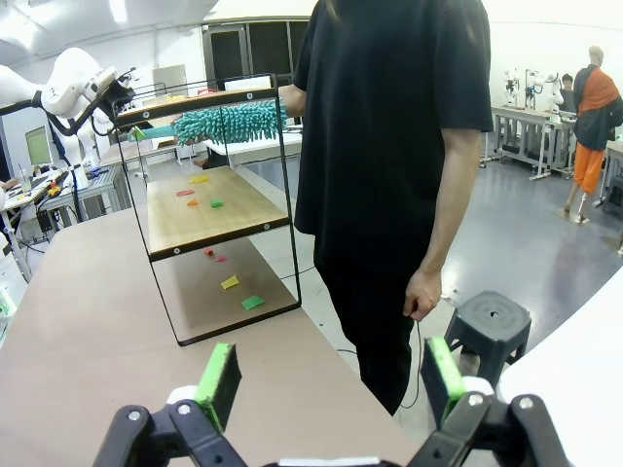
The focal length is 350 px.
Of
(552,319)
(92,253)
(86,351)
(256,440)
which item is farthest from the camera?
(552,319)

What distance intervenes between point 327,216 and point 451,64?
36.1 centimetres

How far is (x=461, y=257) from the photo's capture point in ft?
7.437

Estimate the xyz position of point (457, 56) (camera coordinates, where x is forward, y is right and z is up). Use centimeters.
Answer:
(42.6, 20.8, 27.1)

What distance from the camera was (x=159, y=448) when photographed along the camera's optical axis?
0.088 m

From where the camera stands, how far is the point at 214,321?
55.3 cm

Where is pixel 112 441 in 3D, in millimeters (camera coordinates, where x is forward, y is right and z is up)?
(76, -57, -56)

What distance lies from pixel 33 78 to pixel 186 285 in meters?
6.157

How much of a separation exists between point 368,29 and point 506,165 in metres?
4.445

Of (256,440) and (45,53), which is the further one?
(45,53)

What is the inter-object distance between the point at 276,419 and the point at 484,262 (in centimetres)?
216.2

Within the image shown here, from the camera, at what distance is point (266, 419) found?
0.380 meters

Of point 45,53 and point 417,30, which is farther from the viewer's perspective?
point 45,53

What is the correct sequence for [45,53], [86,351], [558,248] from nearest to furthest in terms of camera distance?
[86,351], [558,248], [45,53]

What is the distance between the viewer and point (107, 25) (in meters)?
3.982

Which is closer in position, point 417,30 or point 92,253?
point 417,30

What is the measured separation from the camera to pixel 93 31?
3959 mm

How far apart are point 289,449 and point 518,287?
6.586 feet

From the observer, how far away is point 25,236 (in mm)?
2084

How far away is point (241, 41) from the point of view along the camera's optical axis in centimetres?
540.8

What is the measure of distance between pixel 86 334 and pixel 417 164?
0.648 metres

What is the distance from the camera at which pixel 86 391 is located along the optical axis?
16.09 inches

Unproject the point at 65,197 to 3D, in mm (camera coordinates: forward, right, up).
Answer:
(1900, -1633, 305)
